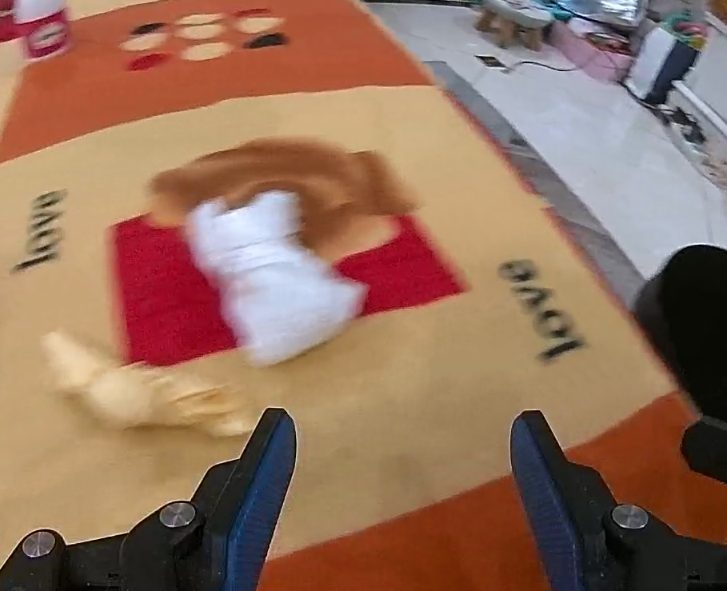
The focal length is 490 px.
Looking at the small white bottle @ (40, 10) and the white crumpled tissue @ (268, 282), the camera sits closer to the white crumpled tissue.
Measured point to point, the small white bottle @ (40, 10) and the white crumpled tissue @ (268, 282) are 37.6 cm apart.
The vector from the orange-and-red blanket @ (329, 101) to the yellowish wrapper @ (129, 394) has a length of 23.3 cm.
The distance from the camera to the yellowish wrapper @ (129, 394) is 15.9 cm.
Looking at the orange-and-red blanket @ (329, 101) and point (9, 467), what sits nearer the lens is point (9, 467).
